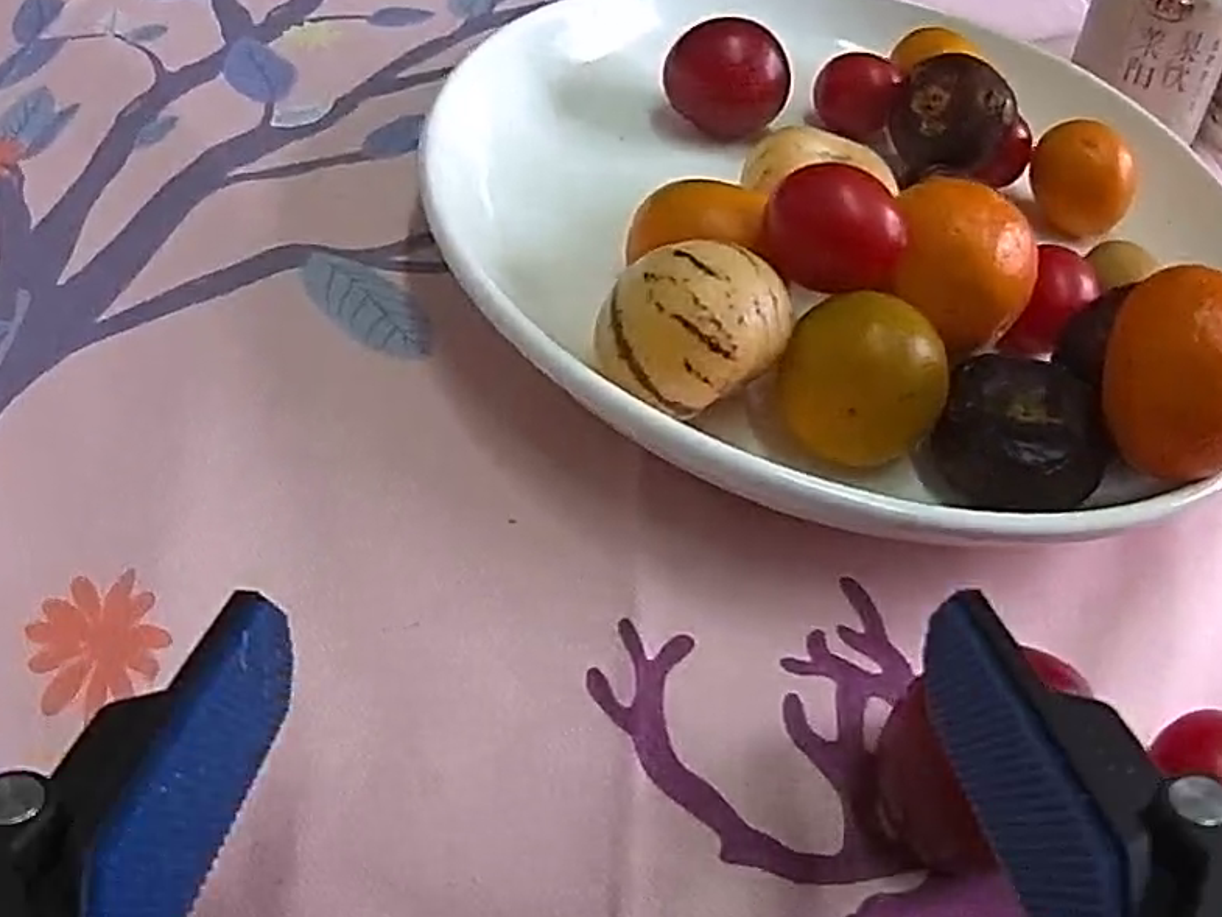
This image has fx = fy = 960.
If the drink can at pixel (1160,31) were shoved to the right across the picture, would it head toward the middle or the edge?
the edge
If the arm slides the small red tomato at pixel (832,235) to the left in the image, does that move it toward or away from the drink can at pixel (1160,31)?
away from
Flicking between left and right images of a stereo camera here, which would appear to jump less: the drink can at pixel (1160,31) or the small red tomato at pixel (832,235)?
the drink can
